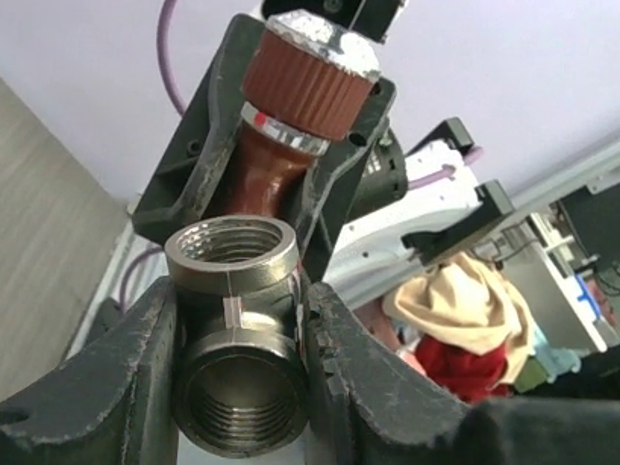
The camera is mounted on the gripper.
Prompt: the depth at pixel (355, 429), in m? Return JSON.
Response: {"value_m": 0.073}

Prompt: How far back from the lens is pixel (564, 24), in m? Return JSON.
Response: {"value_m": 0.776}

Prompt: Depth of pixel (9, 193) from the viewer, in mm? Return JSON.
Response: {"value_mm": 666}

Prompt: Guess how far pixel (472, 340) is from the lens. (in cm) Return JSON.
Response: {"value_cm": 94.6}

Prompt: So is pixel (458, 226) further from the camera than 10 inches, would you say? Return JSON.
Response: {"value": true}

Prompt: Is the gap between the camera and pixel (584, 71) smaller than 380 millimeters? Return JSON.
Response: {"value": false}

